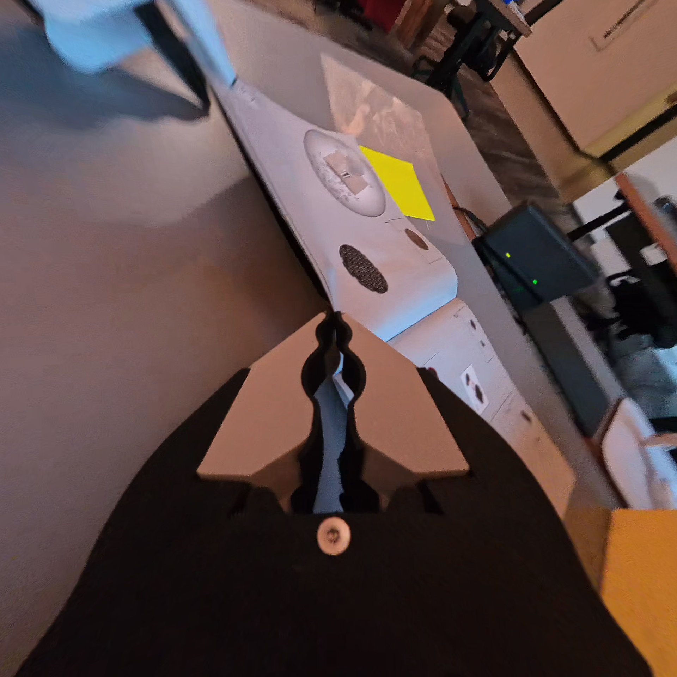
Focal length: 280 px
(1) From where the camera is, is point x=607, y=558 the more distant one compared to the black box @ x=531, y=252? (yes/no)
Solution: no
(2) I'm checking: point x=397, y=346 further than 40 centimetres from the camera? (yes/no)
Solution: no
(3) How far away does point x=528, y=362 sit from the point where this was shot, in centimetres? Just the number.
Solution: 29.7
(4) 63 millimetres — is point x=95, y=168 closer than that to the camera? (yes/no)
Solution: no
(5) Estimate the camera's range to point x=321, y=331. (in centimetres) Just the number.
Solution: 11.9
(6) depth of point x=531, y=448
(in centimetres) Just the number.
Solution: 24.4
